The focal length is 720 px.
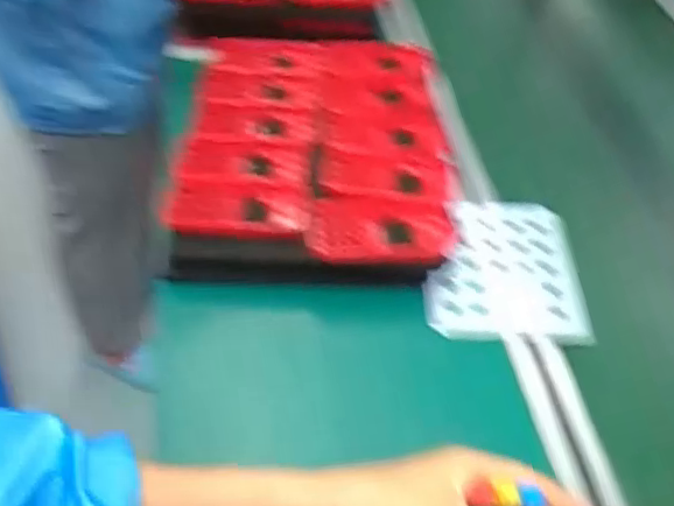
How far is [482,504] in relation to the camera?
35.8 cm

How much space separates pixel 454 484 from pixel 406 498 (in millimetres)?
26

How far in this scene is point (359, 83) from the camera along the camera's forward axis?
840 mm

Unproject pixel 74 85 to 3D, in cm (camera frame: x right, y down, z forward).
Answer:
(-34.5, -21.9, 94.7)

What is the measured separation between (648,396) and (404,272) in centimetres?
147.2

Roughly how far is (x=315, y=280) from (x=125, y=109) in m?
0.504

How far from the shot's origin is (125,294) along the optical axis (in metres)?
1.388

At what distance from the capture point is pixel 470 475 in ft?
1.207

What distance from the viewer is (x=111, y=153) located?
110.8 cm

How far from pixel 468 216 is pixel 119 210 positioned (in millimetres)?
701

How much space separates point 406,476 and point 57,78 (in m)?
0.770

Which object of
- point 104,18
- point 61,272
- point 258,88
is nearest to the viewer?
point 258,88

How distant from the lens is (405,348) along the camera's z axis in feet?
4.793

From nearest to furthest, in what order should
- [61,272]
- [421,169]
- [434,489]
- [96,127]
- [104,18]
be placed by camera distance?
[434,489] < [421,169] < [104,18] < [96,127] < [61,272]

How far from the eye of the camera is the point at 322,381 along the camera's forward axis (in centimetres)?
151.4

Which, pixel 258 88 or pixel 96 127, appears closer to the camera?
pixel 258 88

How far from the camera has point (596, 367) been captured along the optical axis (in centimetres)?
207.9

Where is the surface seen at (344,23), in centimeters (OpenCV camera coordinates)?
(1.0, -29.3, 92.2)

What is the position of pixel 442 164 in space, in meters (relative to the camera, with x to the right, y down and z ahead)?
(0.108, -0.090, 0.740)

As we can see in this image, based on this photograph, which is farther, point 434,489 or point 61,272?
point 61,272

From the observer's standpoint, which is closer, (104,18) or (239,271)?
(239,271)

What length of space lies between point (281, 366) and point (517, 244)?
82.8 cm

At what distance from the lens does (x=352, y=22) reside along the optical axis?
916mm
